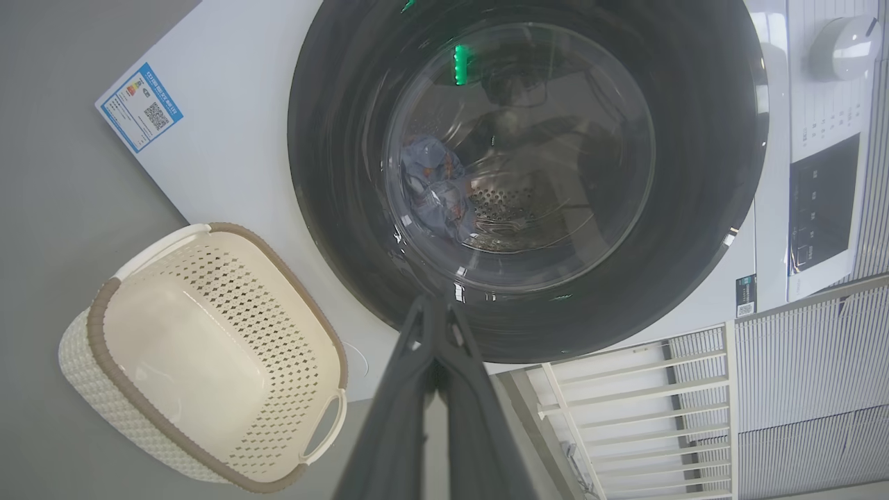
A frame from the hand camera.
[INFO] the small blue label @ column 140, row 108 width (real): 7 cm
